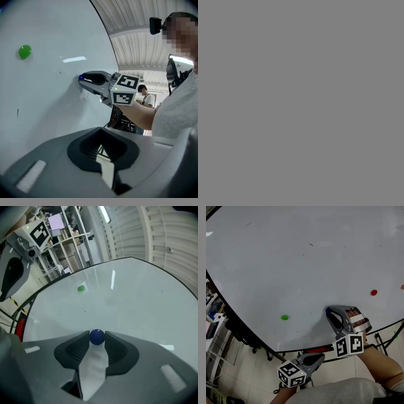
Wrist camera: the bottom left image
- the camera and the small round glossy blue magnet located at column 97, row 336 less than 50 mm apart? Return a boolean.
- False
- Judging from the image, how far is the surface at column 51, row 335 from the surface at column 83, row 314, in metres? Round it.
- Approx. 0.12 m
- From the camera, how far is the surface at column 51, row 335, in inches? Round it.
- Approx. 5 in
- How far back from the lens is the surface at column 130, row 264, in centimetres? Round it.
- Approx. 31 cm
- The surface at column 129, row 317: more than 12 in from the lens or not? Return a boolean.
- False
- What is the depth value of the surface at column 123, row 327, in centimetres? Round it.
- Approx. 12 cm
